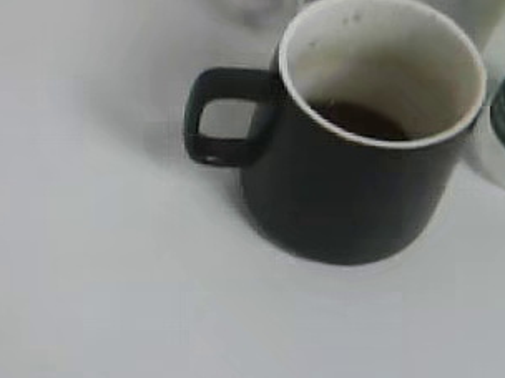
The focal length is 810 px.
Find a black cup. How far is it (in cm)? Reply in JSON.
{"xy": [343, 198], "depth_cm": 32.7}
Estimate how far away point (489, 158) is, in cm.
39.4
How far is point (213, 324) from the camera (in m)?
0.35
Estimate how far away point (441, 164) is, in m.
0.32
